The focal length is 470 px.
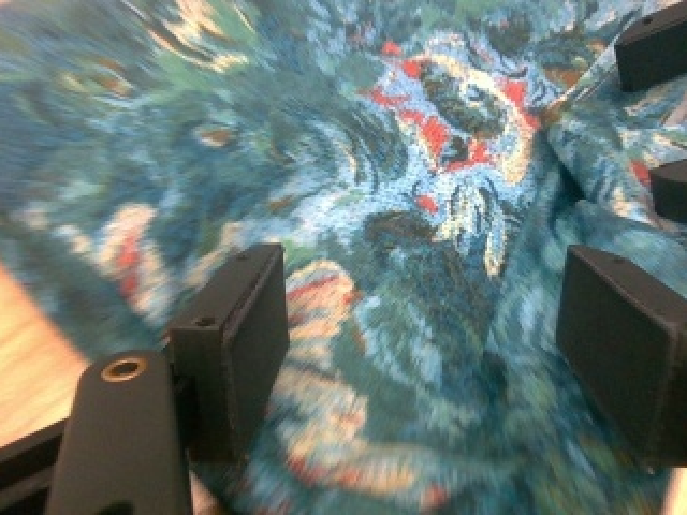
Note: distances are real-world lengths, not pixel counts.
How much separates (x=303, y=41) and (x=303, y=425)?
0.399ft

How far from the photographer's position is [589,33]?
6.75 inches

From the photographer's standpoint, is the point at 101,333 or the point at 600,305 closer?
the point at 600,305

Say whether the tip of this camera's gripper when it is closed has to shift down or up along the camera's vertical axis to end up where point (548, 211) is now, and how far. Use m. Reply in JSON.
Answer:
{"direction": "up", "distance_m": 0.020}

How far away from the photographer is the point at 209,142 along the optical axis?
127 millimetres

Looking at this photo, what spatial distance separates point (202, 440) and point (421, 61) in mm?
140

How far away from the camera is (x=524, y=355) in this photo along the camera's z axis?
0.344 feet

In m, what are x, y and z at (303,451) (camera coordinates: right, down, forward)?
(-0.008, 0.040, 0.097)

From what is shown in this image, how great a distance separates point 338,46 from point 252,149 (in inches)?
2.19

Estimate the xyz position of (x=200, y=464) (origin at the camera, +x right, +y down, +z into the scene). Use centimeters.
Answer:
(-2.4, 3.5, 7.9)

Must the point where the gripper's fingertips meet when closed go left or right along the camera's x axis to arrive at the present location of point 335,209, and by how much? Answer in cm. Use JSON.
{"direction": "left", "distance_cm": 2.1}

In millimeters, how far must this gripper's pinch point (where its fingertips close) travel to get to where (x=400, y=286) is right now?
8

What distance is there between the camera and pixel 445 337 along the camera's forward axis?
0.112m

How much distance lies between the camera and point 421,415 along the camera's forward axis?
0.102 metres

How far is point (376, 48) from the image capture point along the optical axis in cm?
16.1

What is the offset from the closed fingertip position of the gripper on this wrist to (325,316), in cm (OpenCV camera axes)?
(-2.4, 0.8, 0.0)

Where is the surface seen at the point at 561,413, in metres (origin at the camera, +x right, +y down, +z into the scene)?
(0.044, 0.032, 0.091)

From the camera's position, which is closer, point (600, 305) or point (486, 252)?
point (600, 305)

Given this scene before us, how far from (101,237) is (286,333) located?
49 millimetres

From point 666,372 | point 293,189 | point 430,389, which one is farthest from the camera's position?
point 293,189

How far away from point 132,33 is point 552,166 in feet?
0.434

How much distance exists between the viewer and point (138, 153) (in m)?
0.123

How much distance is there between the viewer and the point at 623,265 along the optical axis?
0.083m

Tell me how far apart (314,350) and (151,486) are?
6.0 cm

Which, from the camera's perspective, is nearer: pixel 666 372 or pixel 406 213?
pixel 666 372

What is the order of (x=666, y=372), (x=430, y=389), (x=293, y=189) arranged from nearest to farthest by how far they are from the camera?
(x=666, y=372)
(x=430, y=389)
(x=293, y=189)

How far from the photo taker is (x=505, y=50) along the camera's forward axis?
0.549 feet
